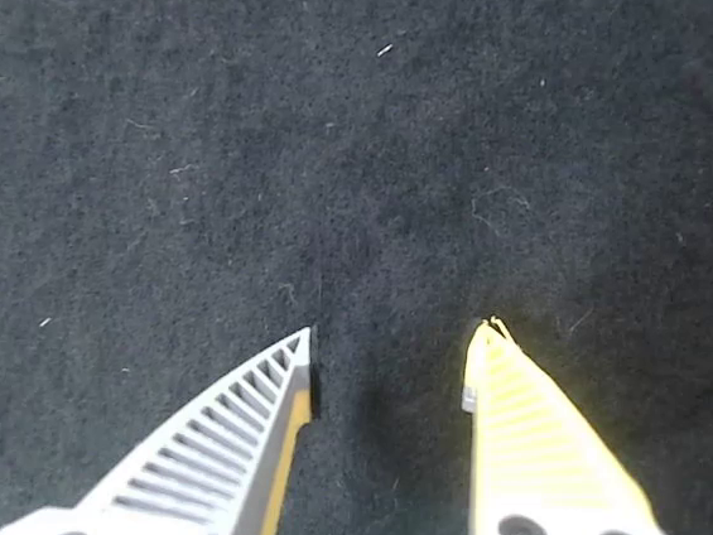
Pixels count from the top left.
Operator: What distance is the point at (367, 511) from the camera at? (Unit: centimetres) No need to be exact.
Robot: roughly 13 centimetres
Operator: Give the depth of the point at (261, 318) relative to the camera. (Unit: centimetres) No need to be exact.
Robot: roughly 14 centimetres
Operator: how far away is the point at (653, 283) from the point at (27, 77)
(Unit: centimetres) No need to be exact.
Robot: roughly 18 centimetres
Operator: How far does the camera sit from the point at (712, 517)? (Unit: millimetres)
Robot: roughly 123 millimetres
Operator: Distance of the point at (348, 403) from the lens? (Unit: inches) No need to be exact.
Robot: roughly 5 inches
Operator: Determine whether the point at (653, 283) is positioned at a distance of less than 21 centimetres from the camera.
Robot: yes
